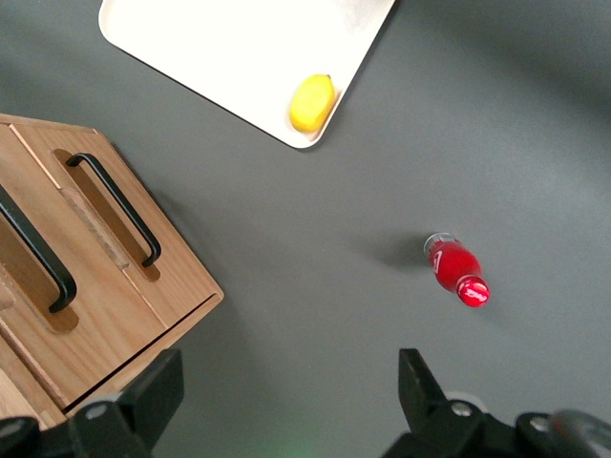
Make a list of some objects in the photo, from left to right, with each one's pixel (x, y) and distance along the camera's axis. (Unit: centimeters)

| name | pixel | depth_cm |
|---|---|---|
| wooden drawer cabinet | [139, 286] | 44.1 |
| white tray | [249, 58] | 52.8 |
| yellow lemon | [312, 102] | 48.2 |
| red soda bottle | [456, 269] | 39.9 |

